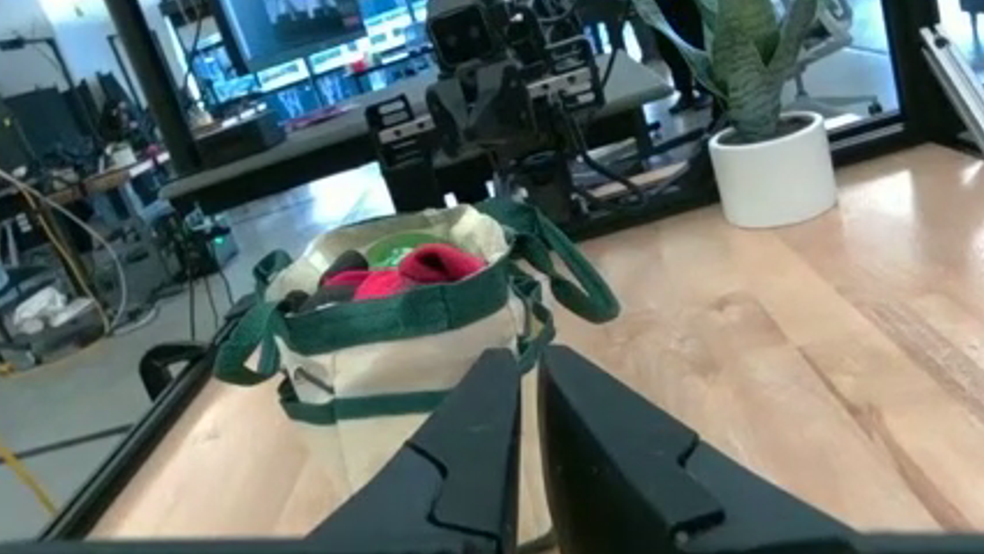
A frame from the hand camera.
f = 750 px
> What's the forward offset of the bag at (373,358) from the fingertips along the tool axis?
0.187 meters
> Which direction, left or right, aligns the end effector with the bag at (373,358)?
left
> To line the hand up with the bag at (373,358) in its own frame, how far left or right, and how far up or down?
left 0.042 meters; down 0.100 meters
